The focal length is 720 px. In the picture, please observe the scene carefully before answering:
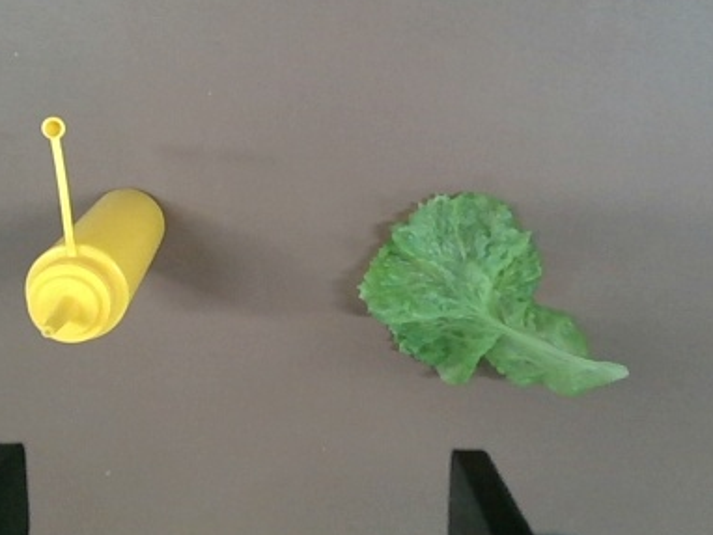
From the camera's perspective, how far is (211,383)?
1.622 feet

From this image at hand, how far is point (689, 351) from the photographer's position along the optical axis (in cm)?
51.6

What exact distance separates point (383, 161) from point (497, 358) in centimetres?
14.8

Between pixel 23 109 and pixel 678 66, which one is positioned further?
pixel 678 66

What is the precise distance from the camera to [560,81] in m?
0.452

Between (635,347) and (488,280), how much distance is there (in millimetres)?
125

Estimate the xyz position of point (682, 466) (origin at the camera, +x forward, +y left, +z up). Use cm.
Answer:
(54.4, -22.8, -13.9)

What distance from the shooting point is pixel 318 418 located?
0.509m

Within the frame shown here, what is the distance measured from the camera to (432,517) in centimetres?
54.0

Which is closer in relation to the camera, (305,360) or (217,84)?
(217,84)

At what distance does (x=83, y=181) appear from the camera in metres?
0.445

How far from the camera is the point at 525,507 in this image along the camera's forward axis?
1.784 ft

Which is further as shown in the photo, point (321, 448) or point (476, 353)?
point (321, 448)

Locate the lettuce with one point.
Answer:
[475, 291]

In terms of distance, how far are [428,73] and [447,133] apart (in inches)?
1.55

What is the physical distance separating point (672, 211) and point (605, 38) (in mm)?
122

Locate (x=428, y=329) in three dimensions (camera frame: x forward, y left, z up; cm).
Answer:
(48.7, -4.6, -4.0)

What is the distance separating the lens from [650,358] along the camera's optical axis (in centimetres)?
51.5
